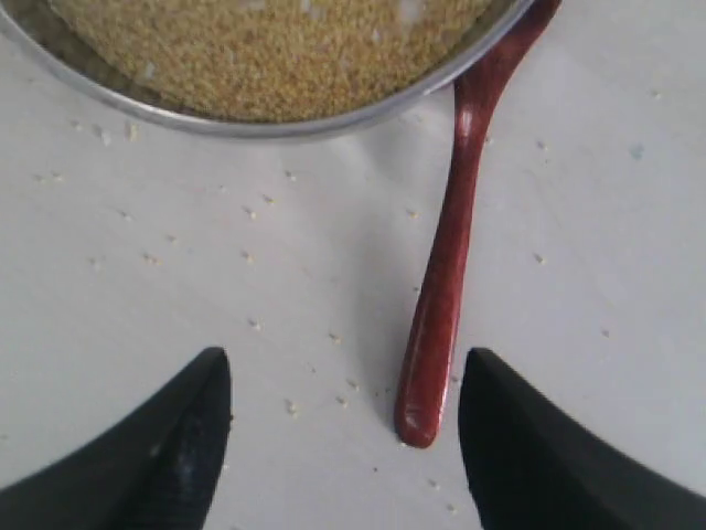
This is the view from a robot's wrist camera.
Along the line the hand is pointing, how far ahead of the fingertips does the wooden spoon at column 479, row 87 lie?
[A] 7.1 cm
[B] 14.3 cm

A

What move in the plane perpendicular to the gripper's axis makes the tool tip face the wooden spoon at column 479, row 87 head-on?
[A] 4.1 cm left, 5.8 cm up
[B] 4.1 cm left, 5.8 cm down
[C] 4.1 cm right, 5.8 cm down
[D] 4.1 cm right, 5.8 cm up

D

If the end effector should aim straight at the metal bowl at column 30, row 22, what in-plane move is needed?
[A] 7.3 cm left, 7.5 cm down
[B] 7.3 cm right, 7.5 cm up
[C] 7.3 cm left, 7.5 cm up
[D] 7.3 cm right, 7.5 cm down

C

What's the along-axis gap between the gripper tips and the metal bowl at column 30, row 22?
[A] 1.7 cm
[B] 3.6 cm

B

